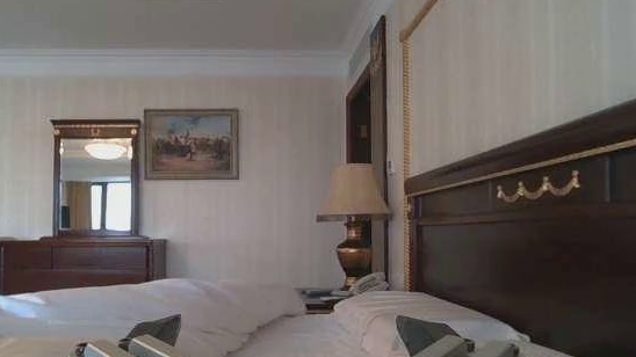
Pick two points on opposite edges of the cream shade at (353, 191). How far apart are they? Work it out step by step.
Real size: about 30.4 cm
Edges: (352, 163), (354, 216)
Size in pixels = sqrt((354 - 352)^2 + (216 - 163)^2) = 53 px
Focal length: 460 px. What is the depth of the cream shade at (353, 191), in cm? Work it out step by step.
Distance from the camera = focal length * real size / size in pixels = 460 * 30.4 / 53 = 263.8 cm
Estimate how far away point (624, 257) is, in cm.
88.8
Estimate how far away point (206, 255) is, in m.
3.787
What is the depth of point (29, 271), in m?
3.313
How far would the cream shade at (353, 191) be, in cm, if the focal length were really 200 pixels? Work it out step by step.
Distance from the camera = focal length * real size / size in pixels = 200 * 30.4 / 53 = 114.7 cm
